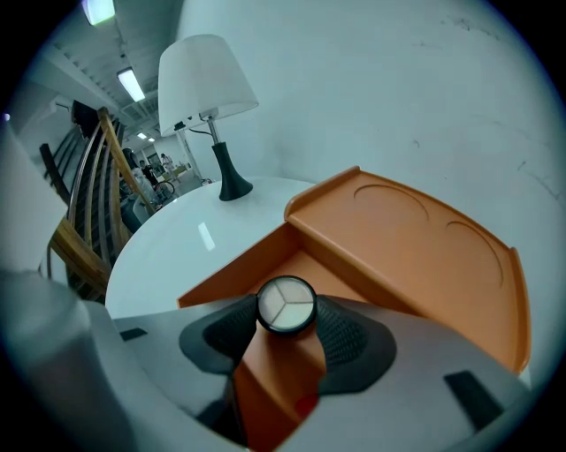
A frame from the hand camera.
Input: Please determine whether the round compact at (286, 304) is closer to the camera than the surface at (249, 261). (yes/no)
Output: yes
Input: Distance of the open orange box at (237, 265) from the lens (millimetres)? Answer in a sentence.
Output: The z-distance from the camera to the open orange box at (237, 265) is 110 mm.
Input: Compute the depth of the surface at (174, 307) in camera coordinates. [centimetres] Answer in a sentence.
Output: From the viewpoint of this photo, the surface at (174, 307) is 13.3 cm away.
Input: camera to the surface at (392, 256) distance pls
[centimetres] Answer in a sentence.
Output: The estimated depth of the surface at (392, 256) from the camera is 8.0 cm.
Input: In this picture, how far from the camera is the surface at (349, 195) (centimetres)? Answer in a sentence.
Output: From the viewpoint of this photo, the surface at (349, 195) is 13.4 cm away.
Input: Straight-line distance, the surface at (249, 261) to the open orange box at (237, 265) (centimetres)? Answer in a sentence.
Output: The 3D distance between the surface at (249, 261) and the open orange box at (237, 265) comes to 1.2 cm.
